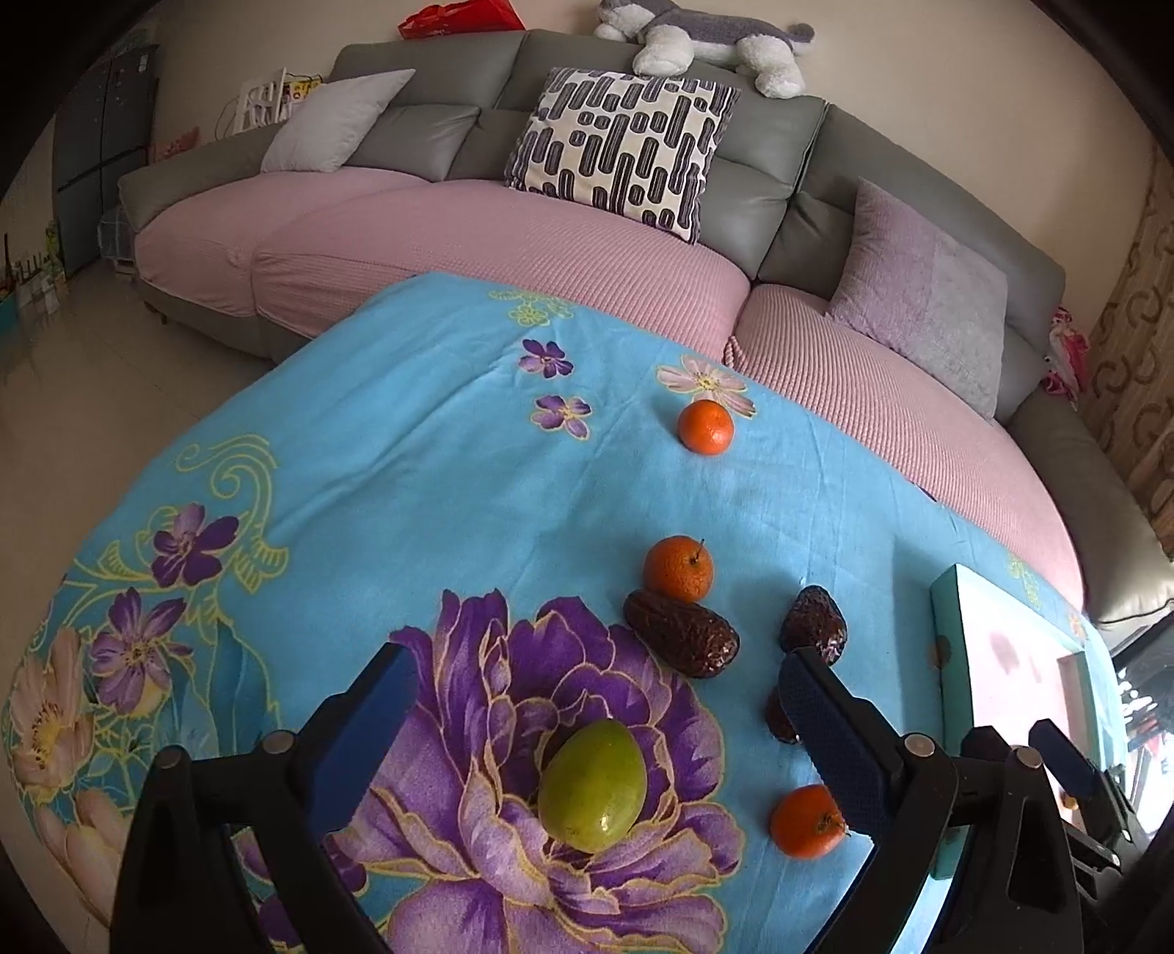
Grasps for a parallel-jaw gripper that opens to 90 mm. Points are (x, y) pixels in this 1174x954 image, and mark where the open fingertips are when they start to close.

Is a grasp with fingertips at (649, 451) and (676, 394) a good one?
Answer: No

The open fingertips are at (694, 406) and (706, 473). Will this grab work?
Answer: Yes

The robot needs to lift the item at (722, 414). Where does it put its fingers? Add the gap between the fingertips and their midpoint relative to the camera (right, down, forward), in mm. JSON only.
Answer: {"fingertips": [[659, 402], [745, 473]], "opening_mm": 76, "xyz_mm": [71, -54, 293]}

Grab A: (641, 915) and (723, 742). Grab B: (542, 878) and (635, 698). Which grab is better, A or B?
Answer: B

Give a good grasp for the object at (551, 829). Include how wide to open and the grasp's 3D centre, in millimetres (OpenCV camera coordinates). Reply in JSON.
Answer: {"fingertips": [[522, 744], [658, 820]], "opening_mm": 60, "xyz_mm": [-1, 100, 146]}

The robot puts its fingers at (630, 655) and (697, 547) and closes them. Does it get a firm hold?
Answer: Yes

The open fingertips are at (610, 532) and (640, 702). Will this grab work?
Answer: No

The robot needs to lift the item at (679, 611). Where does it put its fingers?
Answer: [[655, 534], [693, 705]]

